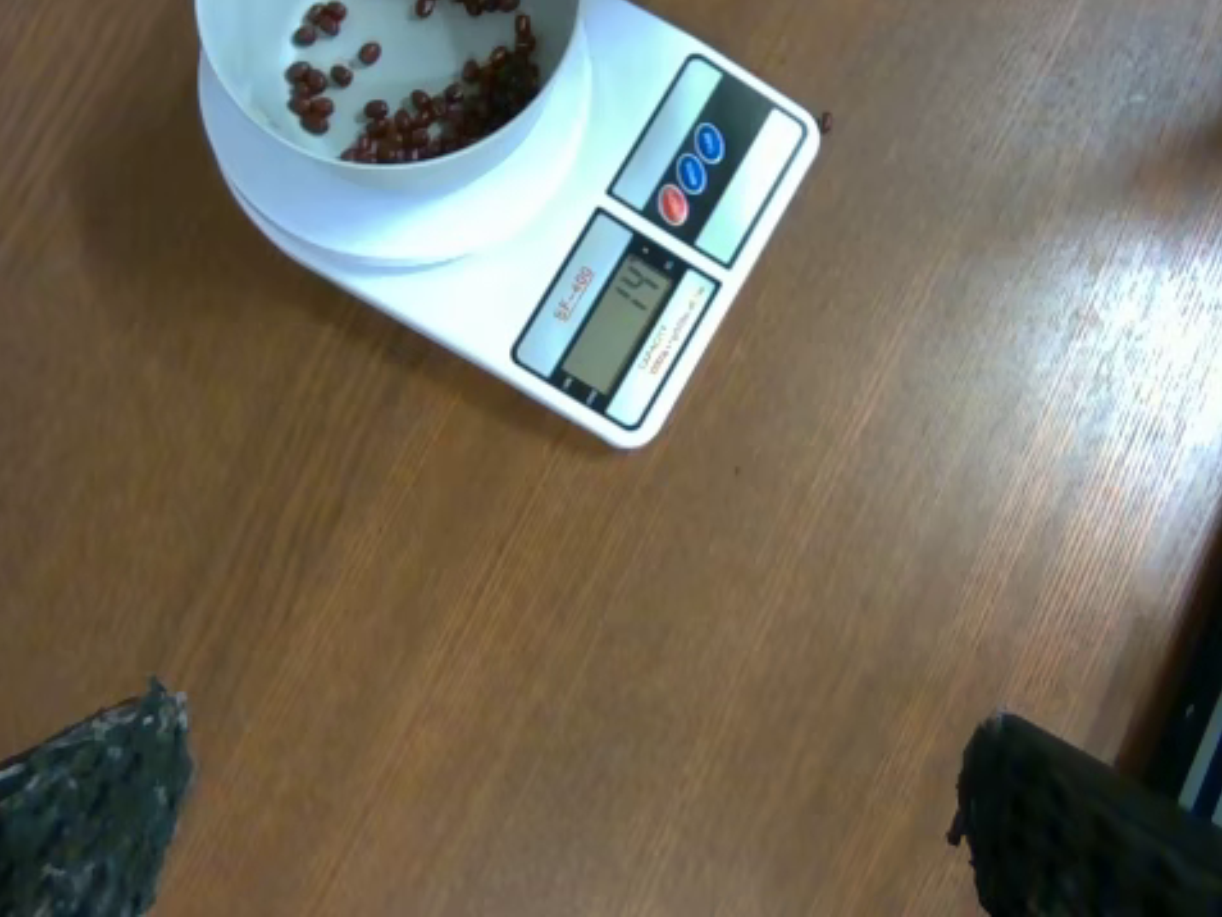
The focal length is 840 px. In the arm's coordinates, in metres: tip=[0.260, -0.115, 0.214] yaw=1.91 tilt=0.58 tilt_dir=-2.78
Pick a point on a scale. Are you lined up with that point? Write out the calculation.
Scale: pixel (567, 265)
Spot straight below the gripper: (593, 621)
Offset right in the image: about -0.010 m
Offset up in the image: about 0.133 m
Image right, in the arm's axes = (cos(yaw), sin(yaw)) = (cos(1.91), sin(1.91)) = (-0.333, 0.943)
Image up, in the arm's axes = (-sin(yaw), cos(yaw)) = (-0.943, -0.333)
Move = offset right * image right + offset up * image up = -0.010 * (-0.333, 0.943) + 0.133 * (-0.943, -0.333) = (-0.122, -0.054) m
Target = tip + move = (0.260, -0.115) + (-0.122, -0.054) = (0.138, -0.169) m
Length of the move = sqrt((-0.122)^2 + (-0.054)^2) = 0.133 m
Lined up (within 0.02 m)? 0.133 >= 0.02, so no
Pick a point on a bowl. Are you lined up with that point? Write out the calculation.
Bowl: pixel (408, 37)
Spot straight below the gripper: (593, 621)
Offset right in the image: about -0.068 m
Offset up in the image: about 0.210 m
Image right, in the arm's axes = (cos(yaw), sin(yaw)) = (cos(1.91), sin(1.91)) = (-0.333, 0.943)
Image up, in the arm's axes = (-sin(yaw), cos(yaw)) = (-0.943, -0.333)
Move = offset right * image right + offset up * image up = -0.068 * (-0.333, 0.943) + 0.210 * (-0.943, -0.333) = (-0.175, -0.134) m
Target = tip + move = (0.260, -0.115) + (-0.175, -0.134) = (0.085, -0.249) m
Length of the move = sqrt((-0.175)^2 + (-0.134)^2) = 0.220 m
Lined up (within 0.02 m)? 0.220 >= 0.02, so no
